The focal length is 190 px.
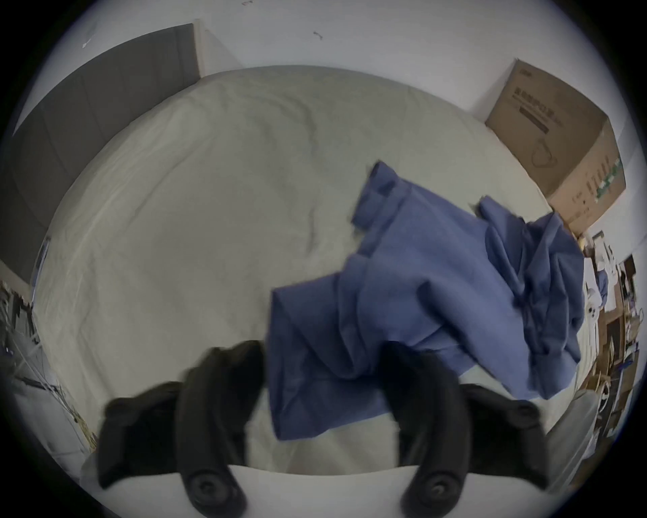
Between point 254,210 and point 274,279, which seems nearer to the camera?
point 274,279

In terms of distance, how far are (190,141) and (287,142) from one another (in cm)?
15.6

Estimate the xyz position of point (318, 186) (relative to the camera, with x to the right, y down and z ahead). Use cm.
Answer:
(-0.5, -6.7, 16.7)

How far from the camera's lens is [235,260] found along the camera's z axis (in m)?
0.127

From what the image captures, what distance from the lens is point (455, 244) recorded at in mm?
175

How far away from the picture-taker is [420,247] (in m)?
0.169

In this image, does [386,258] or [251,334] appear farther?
[386,258]

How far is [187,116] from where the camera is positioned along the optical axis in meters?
0.248

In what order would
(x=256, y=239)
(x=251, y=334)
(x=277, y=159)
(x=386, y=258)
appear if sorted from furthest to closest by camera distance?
1. (x=277, y=159)
2. (x=386, y=258)
3. (x=256, y=239)
4. (x=251, y=334)

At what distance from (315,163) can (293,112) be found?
0.515 feet

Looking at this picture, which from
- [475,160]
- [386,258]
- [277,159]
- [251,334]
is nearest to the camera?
[251,334]

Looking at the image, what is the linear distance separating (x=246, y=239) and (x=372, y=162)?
16.1 centimetres

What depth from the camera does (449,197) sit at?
7.42 inches

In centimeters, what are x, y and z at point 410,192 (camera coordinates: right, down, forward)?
(9.6, -7.5, 19.0)

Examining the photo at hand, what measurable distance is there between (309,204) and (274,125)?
16.4cm

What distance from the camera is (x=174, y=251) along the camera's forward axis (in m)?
0.125

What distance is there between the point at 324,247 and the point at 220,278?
7.7 centimetres

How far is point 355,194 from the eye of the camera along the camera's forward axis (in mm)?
167

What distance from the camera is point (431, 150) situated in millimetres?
239

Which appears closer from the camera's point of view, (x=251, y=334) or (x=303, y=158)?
(x=251, y=334)

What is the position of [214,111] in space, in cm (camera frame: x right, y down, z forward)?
(-20.5, -27.7, 24.9)

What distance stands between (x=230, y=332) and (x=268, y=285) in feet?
0.128

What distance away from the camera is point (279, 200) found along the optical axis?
0.156 m
